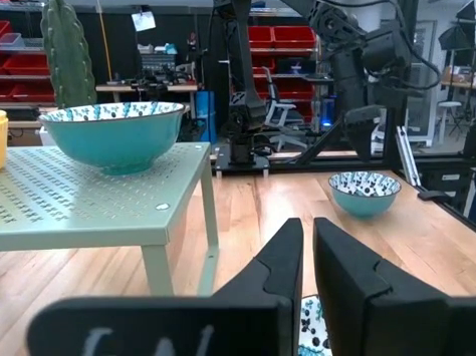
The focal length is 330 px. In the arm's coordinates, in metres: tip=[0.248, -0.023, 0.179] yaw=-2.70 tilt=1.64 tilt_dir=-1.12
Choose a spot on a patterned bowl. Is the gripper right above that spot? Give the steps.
Patterned bowl: pixel (114, 135)
Going straight down, the gripper lands: below the picture
Offset right in the picture: about -0.141 m
Offset up in the picture: about 0.152 m
Picture right, in the arm's axes = (cos(yaw), sin(yaw)) = (cos(-2.70), sin(-2.70)) = (-0.904, -0.427)
Picture up, in the arm's axes = (-sin(yaw), cos(yaw)) = (0.427, -0.904)
Move = offset right * picture right + offset up * picture up = -0.141 * (-0.904, -0.427) + 0.152 * (0.427, -0.904) = (0.192, -0.077) m
Goal = tip + move = (0.248, -0.023) + (0.192, -0.077) = (0.440, -0.100) m
Distance to move = sqrt(0.192^2 + (-0.077)^2) = 0.207 m
Lined up (within 0.02 m)? 0.207 >= 0.02, so no
